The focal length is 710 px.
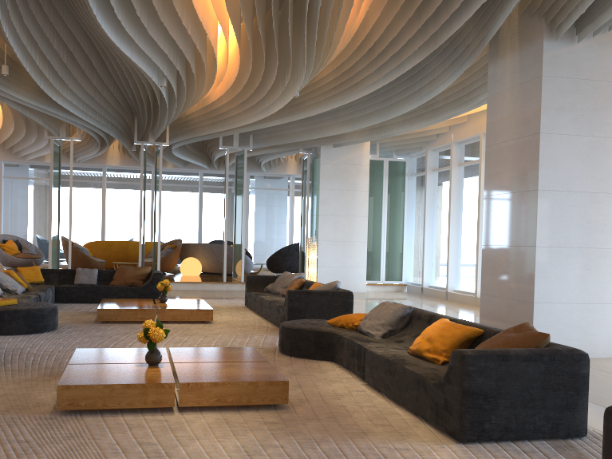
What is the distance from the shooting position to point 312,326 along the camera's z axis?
7.48 metres

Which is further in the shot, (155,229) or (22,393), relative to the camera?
(155,229)

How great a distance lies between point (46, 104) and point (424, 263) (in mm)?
9106

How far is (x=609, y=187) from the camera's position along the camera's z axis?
8045mm

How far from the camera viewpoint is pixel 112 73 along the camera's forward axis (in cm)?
1223

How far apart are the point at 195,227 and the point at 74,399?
19.5 m

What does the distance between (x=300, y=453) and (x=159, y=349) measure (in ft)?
8.68

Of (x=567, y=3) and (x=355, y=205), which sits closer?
(x=567, y=3)

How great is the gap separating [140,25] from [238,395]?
18.3 ft

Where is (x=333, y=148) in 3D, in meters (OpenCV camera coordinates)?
(0.66, -1.97, 17.25)

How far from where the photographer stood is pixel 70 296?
12479 millimetres

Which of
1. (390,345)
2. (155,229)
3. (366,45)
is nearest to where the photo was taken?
(390,345)

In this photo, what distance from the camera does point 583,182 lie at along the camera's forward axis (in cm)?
797

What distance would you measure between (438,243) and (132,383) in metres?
12.7

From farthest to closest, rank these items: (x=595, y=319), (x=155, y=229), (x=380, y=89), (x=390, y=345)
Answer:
(x=155, y=229), (x=380, y=89), (x=595, y=319), (x=390, y=345)

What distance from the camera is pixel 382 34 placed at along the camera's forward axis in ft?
30.6

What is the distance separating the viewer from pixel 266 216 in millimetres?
24645

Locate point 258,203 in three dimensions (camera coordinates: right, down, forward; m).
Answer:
(-1.66, -0.88, 24.58)

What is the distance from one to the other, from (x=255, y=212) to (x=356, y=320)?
1737 centimetres

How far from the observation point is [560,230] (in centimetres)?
790

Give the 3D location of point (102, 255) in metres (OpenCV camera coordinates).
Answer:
(-5.84, 0.74, 20.26)

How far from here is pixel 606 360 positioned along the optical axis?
7870 mm
